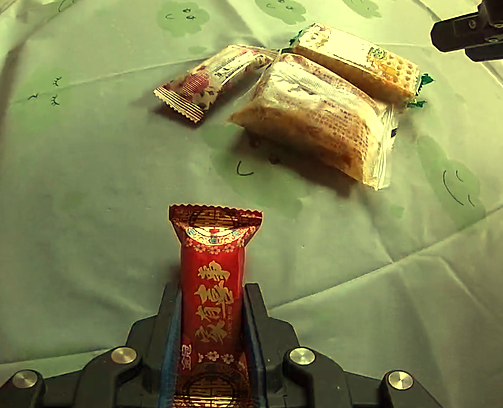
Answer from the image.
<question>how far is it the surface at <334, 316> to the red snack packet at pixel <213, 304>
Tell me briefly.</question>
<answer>It's about 0.054 meters.</answer>
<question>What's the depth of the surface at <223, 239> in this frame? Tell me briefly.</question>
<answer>It's 0.113 meters away.</answer>
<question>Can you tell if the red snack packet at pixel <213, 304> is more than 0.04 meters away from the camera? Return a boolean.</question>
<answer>True</answer>
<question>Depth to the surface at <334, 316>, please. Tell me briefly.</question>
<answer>0.127 meters, roughly.</answer>
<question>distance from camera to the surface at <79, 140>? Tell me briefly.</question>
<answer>It's 0.161 meters away.</answer>
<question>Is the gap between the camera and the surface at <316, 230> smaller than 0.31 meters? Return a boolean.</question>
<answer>True</answer>
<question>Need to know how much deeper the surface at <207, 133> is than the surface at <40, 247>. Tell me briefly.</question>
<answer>It's 0.043 meters deeper.</answer>
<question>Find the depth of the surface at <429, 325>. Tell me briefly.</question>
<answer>It's roughly 0.127 meters from the lens.</answer>
